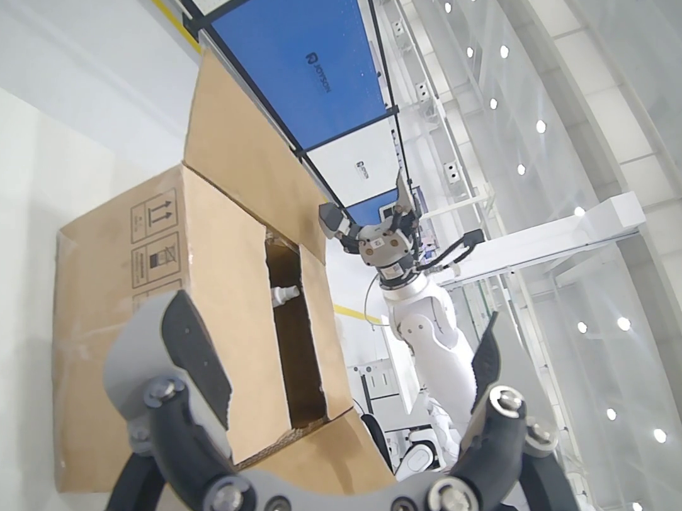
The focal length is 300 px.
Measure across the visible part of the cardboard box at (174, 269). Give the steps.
Physical size ≈ 33.2 cm
Endpoints: (56, 285), (324, 250)
Size in pixels = √((324 - 56)² + (285 - 250)²) = 270 px
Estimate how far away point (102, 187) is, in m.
0.33
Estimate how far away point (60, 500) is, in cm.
22.4
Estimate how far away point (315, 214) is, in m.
0.47
